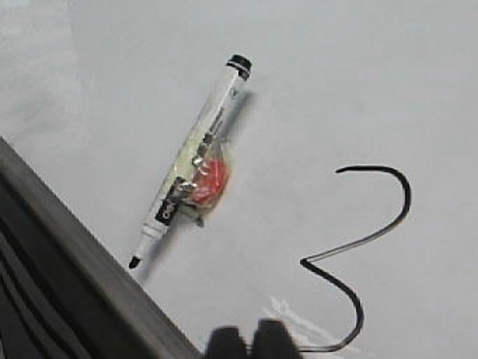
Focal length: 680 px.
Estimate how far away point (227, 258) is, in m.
0.379
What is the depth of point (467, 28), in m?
0.357
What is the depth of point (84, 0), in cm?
60.8
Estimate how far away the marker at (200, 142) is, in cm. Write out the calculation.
Actual size ≈ 14.0 cm
Endpoints: (133, 268), (245, 59)
Size in the image = √((245 - 133)² + (268 - 59)²) = 237 px
Depth = focal length · actual size / size in the image = 680 · 14.0 / 237 = 40.2 cm
